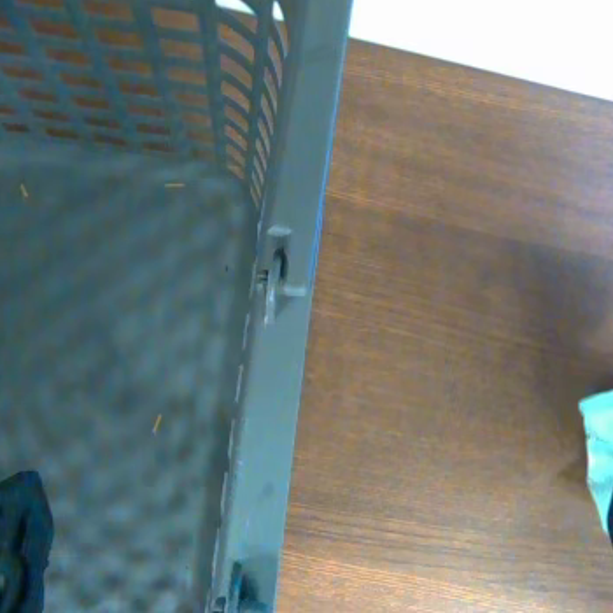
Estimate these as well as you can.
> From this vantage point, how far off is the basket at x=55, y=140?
437 mm
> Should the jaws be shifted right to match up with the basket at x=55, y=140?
no
